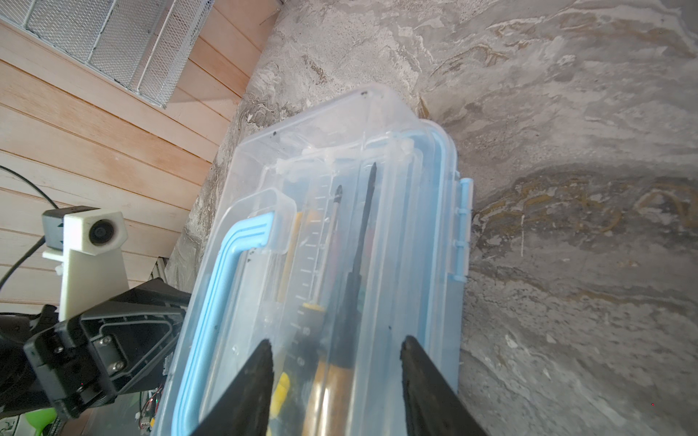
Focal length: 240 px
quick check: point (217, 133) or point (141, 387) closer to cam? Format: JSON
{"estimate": "point (141, 387)"}
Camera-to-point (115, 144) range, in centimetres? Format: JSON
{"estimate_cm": 53.9}
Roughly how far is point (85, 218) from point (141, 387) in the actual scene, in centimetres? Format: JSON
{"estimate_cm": 15.1}
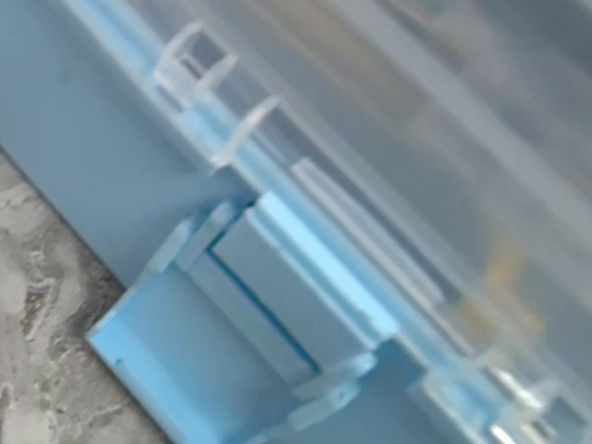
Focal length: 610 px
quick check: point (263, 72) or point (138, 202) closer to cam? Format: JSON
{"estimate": "point (263, 72)"}
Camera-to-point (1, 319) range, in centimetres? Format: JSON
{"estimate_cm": 15.1}
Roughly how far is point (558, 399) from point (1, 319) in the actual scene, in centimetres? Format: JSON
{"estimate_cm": 12.1}
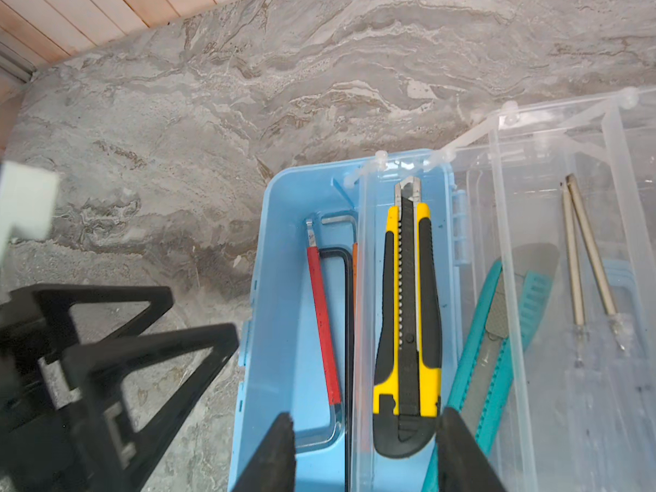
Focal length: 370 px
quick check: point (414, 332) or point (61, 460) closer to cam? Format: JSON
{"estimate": "point (61, 460)"}
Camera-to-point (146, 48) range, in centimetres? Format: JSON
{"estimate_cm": 58.0}
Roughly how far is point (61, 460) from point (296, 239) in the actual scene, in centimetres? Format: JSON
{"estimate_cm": 21.6}
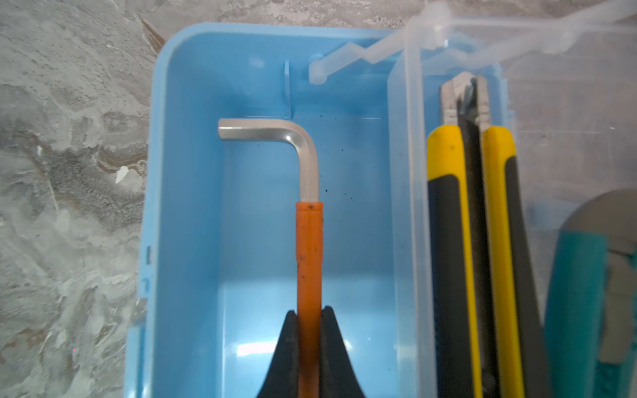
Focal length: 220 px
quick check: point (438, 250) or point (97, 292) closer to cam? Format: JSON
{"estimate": "point (438, 250)"}
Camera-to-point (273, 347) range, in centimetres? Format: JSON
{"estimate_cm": 15.3}
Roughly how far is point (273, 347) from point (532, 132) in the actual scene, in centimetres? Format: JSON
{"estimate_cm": 24.8}
